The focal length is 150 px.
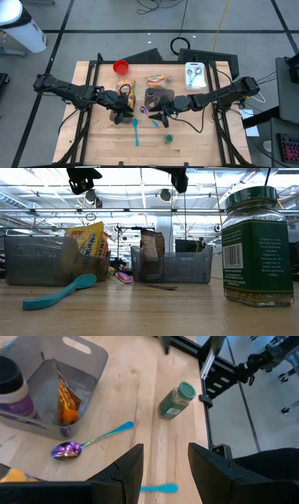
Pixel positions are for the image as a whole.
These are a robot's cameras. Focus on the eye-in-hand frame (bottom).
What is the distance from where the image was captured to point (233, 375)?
69.1 cm

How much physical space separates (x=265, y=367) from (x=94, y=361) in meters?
0.70

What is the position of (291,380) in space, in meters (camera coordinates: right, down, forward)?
(3.711, -1.080, 3.943)

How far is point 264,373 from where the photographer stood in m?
3.46

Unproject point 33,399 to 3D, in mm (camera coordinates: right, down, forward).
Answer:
(-227, -43, 288)

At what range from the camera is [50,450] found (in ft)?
0.86

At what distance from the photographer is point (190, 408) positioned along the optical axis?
1.551 feet

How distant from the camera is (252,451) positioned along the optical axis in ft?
6.51

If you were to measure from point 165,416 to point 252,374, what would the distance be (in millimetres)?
557

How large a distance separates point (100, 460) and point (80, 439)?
0.06 meters

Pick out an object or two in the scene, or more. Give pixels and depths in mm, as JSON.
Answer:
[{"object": "iridescent metal spoon", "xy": [68, 450], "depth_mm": 255}, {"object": "dark lid", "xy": [13, 389], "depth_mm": 191}]

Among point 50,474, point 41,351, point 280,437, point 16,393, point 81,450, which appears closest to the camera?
point 16,393

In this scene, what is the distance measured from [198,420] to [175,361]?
245 mm

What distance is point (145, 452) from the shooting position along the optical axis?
0.34 meters

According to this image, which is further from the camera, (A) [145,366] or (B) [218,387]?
(B) [218,387]

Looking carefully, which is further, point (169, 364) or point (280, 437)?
point (280, 437)

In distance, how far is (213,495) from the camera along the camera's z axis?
0.07m

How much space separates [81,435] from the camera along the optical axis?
0.979 ft
